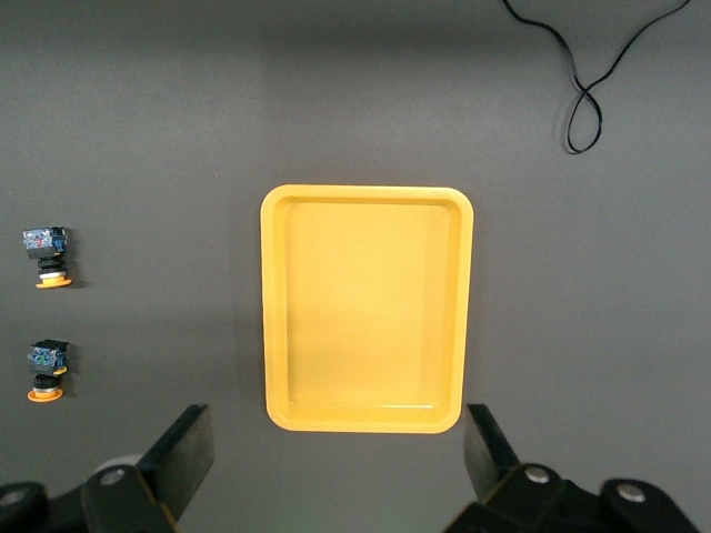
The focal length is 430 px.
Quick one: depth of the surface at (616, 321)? 0.583 m
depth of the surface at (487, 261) 0.571 m
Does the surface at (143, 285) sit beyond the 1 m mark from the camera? no
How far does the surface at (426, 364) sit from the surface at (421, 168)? 0.267 m
